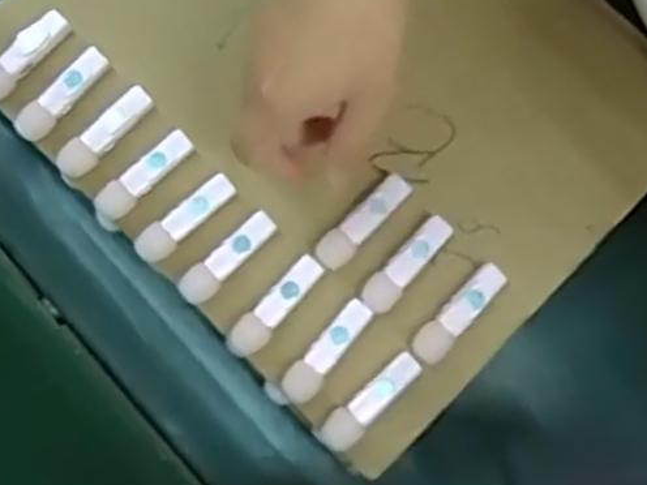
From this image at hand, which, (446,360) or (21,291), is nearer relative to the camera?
(446,360)

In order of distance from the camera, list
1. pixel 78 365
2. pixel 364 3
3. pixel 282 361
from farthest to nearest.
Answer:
1. pixel 78 365
2. pixel 282 361
3. pixel 364 3

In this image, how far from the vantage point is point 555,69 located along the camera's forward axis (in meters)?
0.569

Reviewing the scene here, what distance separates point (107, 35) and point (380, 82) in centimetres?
19.5

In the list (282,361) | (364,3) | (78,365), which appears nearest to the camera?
(364,3)

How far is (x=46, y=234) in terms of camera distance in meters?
0.598

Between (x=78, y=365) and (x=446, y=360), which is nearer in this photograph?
(x=446, y=360)

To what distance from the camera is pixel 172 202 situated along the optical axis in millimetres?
545

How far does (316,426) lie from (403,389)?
5.3 centimetres

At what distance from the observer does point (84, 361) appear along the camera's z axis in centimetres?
59.8

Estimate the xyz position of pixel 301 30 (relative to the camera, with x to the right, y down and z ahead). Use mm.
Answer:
(-10, -95, 429)

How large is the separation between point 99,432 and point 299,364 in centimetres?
14.5

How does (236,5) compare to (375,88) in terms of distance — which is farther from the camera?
(236,5)

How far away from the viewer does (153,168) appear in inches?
21.44

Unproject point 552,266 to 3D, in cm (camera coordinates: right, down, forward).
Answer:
(13.1, 1.4, 55.4)

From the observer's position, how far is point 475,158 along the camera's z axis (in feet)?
1.850

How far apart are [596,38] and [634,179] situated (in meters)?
0.086

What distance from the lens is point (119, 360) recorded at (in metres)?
0.599

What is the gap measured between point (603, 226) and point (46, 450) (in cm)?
35.7

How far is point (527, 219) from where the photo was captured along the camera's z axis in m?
0.561

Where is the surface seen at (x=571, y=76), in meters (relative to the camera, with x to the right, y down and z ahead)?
(0.147, -0.098, 0.568)

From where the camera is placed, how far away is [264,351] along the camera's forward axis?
53.7 cm

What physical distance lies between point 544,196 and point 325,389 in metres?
0.169
